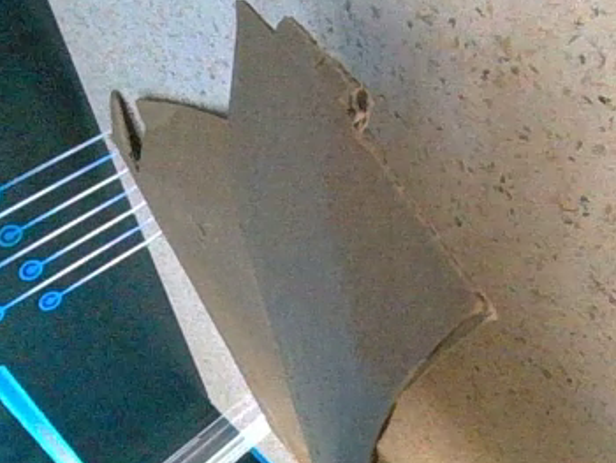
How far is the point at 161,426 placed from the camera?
2.347ft

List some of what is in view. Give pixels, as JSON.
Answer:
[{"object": "cardboard", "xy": [301, 277]}]

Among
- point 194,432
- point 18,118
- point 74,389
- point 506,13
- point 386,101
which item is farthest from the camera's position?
point 194,432

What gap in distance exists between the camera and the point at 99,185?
0.509 m

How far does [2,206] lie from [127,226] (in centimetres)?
10.1

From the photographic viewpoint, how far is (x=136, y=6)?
32.5 centimetres

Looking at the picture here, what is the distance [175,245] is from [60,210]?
93mm

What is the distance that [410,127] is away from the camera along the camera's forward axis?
0.715 ft

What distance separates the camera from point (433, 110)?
0.205 metres

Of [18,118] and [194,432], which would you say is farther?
[194,432]

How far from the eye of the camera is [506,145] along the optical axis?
189mm

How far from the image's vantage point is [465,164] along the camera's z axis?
0.207 meters

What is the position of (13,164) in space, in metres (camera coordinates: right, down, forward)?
(-0.188, -0.042, 0.455)

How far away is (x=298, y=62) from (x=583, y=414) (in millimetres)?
157

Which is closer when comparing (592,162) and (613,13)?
(613,13)

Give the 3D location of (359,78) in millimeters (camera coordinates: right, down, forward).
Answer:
(17, -49, 225)

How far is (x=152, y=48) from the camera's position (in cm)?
33.8

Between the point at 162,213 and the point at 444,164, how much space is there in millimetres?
277
